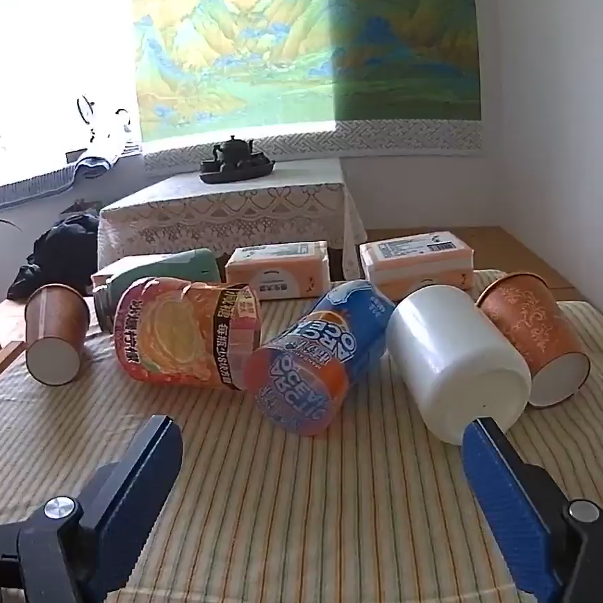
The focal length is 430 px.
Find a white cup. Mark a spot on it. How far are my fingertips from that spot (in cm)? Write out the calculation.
Where the fingertips would meet: pixel (323, 422), depth: about 12.9 cm
White cup: pixel (458, 368), depth: about 22.8 cm
Ahead = object depth - fingertip depth = 22.8 - 12.9 = 9.9 cm
Right of the fingertips: about 7.6 cm
Down from the fingertips: about -0.1 cm
Straight-line distance = sqrt(ahead^2 + right^2 + down^2) = sqrt(9.9^2 + 7.6^2 + (-0.1)^2) = 12.5 cm
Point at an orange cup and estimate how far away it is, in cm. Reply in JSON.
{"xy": [517, 302], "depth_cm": 29.2}
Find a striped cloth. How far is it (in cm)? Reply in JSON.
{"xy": [343, 565], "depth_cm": 18.5}
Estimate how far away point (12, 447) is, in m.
0.258
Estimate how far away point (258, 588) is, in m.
0.174
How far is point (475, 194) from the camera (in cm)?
180.6
